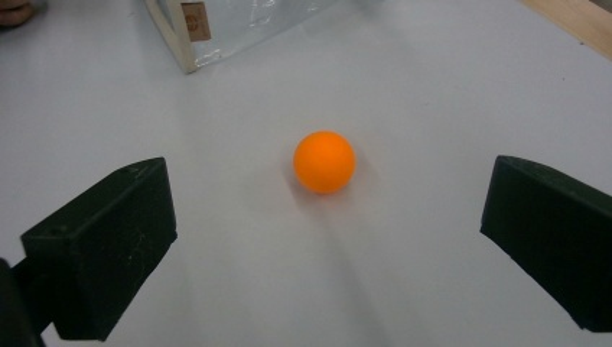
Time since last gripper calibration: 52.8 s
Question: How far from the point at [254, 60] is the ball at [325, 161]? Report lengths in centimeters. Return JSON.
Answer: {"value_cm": 14.8}

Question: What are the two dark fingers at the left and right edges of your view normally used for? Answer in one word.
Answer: Gripping

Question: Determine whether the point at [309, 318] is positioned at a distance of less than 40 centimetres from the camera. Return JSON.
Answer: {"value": true}

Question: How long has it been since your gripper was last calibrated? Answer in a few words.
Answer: 52.8 s

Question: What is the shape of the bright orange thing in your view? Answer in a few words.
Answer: Round, like a sphere

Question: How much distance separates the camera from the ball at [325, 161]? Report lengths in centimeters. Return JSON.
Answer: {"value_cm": 19.0}

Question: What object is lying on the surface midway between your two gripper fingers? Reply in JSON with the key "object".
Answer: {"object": "orange ball"}

